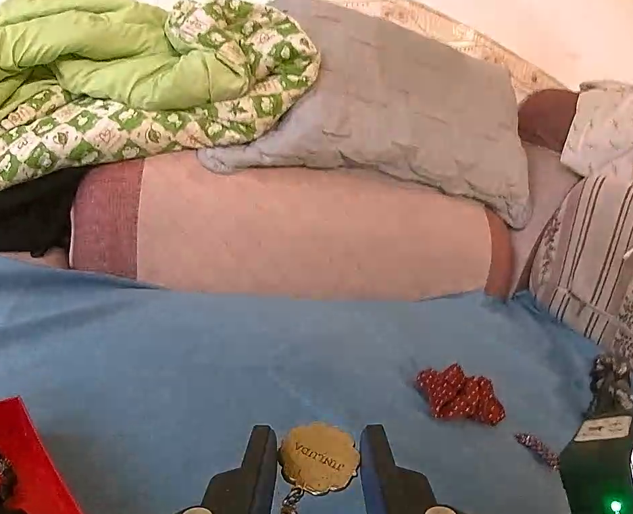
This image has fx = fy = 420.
How far away from the viewer does the spot at pixel (x=576, y=313) sit? Use cm. Round it. Reply in plain English. -> In this image, the depth of the spot at pixel (x=576, y=313) is roughly 69 cm.
How far away from the viewer does the scalloped gold tag @ (x=319, y=460) sit? Use cm. Round it. Reply in plain English. -> In this image, the depth of the scalloped gold tag @ (x=319, y=460) is roughly 11 cm.
How far away from the viewer does the red tray @ (x=5, y=413) sit? Use cm. Round it. Reply in plain English. -> In this image, the depth of the red tray @ (x=5, y=413) is roughly 22 cm.
How far away from the viewer does the blue bedspread @ (x=161, y=366) sit? Use cm. Round it. Reply in plain English. -> In this image, the depth of the blue bedspread @ (x=161, y=366) is roughly 37 cm.
How far away from the viewer does the spot at pixel (x=125, y=71) sit? Use cm. Round it. Reply in plain English. -> In this image, the depth of the spot at pixel (x=125, y=71) is roughly 51 cm.
